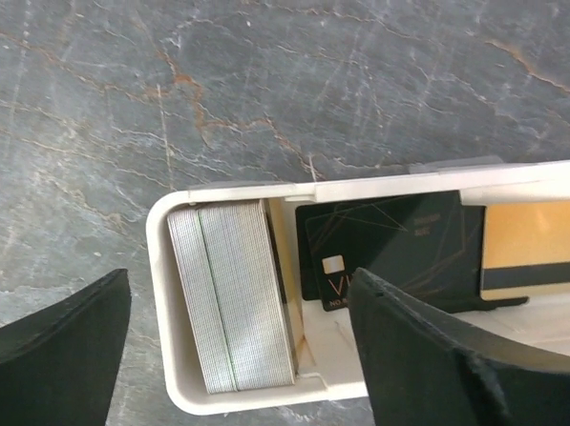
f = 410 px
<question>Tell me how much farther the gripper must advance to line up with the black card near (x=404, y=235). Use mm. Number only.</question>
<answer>58</answer>
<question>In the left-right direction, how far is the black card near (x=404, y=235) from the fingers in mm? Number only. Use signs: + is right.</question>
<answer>+89</answer>
